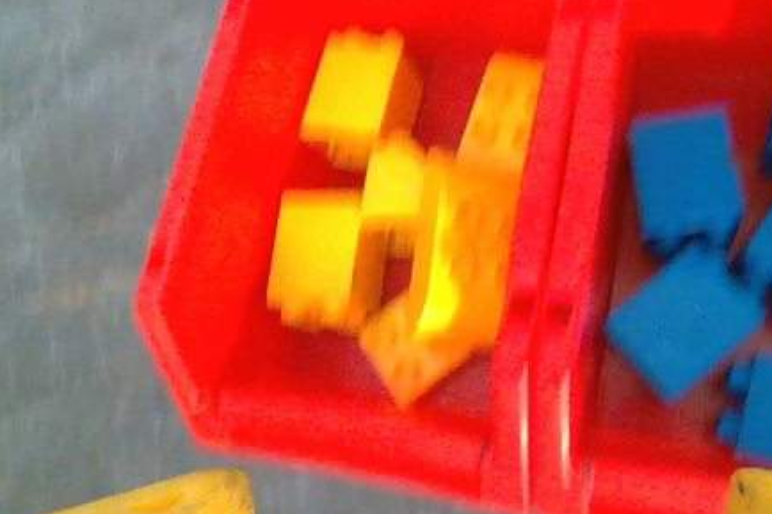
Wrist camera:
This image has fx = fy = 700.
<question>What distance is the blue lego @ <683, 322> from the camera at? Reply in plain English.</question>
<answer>It's about 211 mm away.</answer>
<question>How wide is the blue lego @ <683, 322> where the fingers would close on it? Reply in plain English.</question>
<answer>Maybe 40 mm.</answer>
